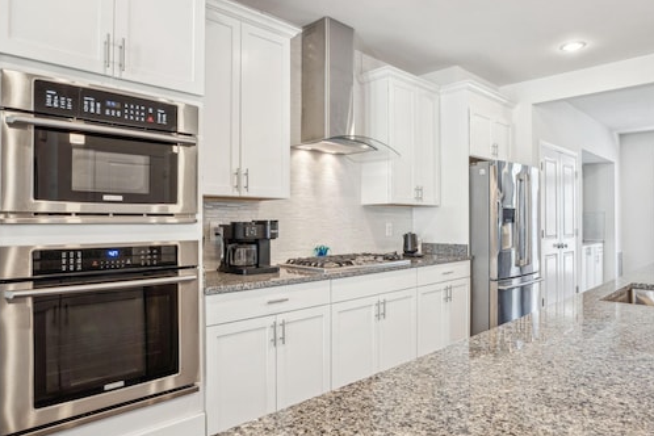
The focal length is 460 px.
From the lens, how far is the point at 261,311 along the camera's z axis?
2.34m

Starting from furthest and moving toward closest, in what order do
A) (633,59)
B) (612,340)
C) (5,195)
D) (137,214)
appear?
(633,59), (137,214), (5,195), (612,340)

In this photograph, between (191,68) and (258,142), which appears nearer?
(191,68)

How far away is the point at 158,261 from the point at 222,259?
0.81 m

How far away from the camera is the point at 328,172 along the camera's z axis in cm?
359

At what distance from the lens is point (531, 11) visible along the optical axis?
307 centimetres

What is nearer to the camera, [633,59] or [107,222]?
[107,222]

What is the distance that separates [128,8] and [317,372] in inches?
79.1

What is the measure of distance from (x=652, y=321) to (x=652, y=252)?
7173 millimetres

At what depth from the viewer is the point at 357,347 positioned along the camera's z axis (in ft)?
9.35

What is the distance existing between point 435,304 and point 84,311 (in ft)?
8.00

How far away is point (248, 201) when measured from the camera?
3.03m

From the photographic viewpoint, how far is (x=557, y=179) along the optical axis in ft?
16.7

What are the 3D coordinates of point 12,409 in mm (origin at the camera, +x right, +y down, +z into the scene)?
(-1087, 661, 1640)

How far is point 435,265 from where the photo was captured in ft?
11.4

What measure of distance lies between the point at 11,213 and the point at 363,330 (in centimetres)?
196

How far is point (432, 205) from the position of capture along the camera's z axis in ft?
13.3

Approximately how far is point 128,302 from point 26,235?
0.45 meters

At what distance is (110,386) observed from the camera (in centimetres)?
187

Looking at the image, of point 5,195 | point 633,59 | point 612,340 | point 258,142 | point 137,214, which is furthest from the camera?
point 633,59

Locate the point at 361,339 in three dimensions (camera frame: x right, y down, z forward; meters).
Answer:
(0.22, 0.76, 2.88)

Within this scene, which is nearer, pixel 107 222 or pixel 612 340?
pixel 612 340

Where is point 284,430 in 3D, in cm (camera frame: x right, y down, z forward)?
(-6, 32, 69)
